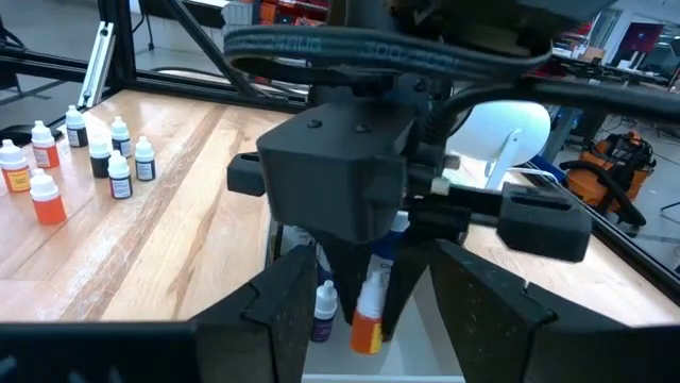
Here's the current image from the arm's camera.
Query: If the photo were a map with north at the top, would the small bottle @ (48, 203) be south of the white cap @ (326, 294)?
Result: no
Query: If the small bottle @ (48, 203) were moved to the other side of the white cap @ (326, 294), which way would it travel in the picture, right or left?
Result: right
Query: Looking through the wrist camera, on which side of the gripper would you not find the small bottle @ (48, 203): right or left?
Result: right
